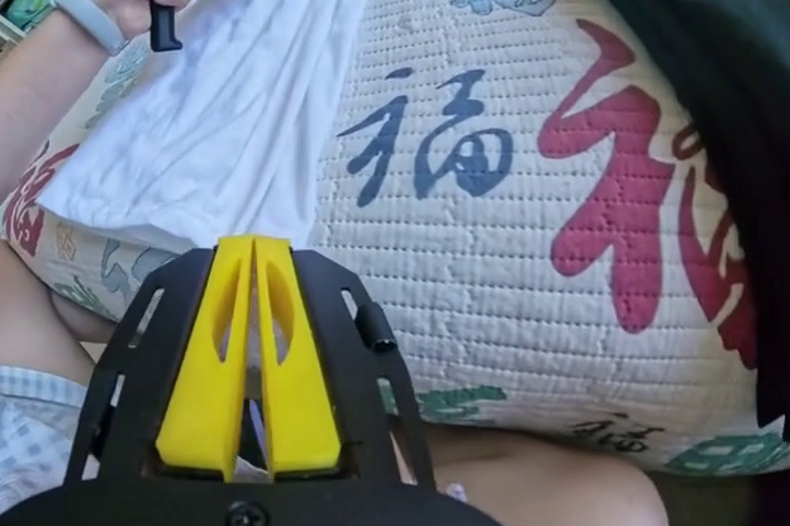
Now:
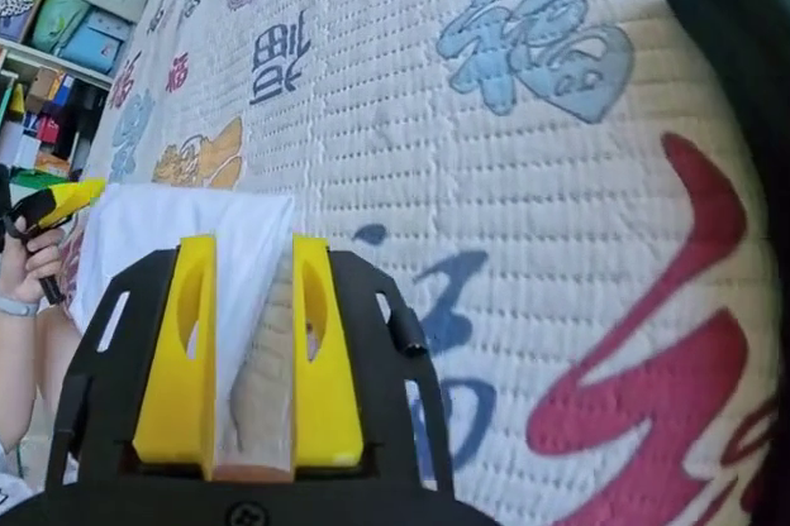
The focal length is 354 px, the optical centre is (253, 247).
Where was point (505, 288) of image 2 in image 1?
[499, 85]
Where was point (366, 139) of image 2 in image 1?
[393, 30]
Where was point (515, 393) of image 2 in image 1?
[523, 132]
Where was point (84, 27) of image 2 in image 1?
hidden
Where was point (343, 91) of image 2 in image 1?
[374, 9]
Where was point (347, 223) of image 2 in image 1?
[380, 72]
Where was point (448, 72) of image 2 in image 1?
out of view
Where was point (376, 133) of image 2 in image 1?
[401, 26]
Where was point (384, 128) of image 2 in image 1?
[406, 23]
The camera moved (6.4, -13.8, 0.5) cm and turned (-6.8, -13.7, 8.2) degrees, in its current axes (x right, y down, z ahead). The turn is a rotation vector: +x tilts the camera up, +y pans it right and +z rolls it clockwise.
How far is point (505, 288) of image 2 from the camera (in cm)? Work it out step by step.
In image 1: (499, 85)
Lens distortion: too large to triangulate
Depth by eye ≈ 10.3 cm
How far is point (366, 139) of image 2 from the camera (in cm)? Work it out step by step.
In image 1: (393, 30)
Lens distortion: too large to triangulate
Depth by eye ≈ 15.9 cm
